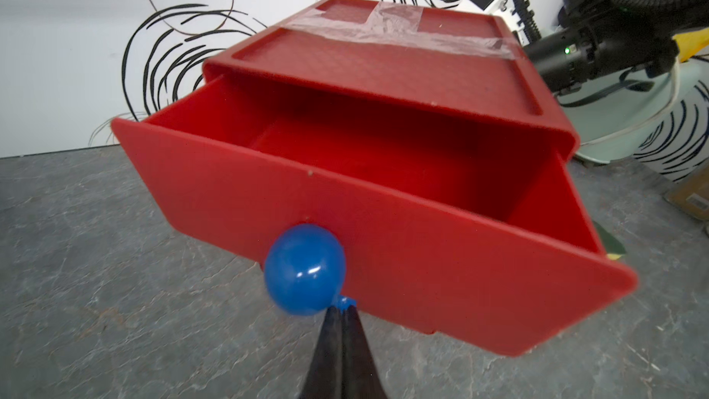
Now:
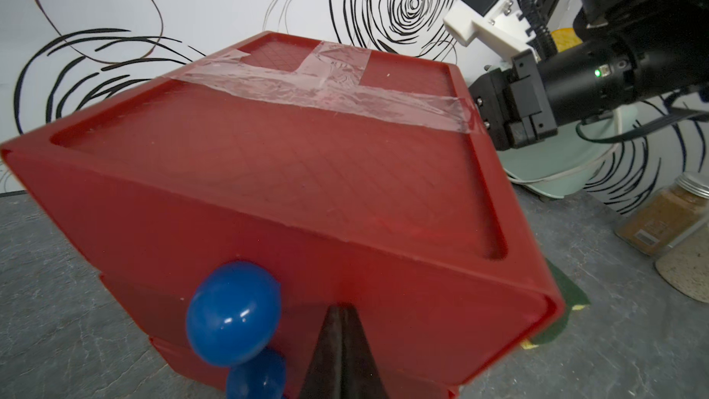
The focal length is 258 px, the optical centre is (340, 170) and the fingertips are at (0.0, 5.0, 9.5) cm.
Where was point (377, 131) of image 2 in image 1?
[438, 61]
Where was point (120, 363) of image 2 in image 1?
[218, 263]
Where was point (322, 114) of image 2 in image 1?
[395, 48]
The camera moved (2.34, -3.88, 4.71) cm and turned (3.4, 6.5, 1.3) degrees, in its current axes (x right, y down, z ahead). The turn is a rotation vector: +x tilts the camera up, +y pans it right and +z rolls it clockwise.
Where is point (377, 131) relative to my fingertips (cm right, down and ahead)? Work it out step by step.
In image 1: (438, 61)
Lens distortion: small, but non-square pixels can throw off triangulation
Depth ≈ 13.0 cm
Right of the camera = (x − centre x) × depth / focal length = (377 − 340) × 13.0 / 258 = 1.9 cm
Down from the camera = (y − centre y) × depth / focal length = (131 − 170) × 13.0 / 258 = -2.0 cm
From the fingertips = (right, down, depth) − fingertips = (1.9, -2.0, 13.0) − (0.0, 5.0, 9.5) = (1.9, -7.0, 3.5) cm
Between the fingers? no
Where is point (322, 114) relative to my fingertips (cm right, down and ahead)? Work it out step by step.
In image 1: (395, 48)
Lens distortion: small, but non-square pixels can throw off triangulation
Depth ≈ 13.7 cm
Right of the camera ≈ -1.0 cm
Down from the camera ≈ -2.8 cm
From the fingertips = (right, down, depth) − fingertips = (-1.0, -2.8, 13.7) − (0.0, 5.0, 9.5) = (-1.0, -7.8, 4.2) cm
Between the fingers? no
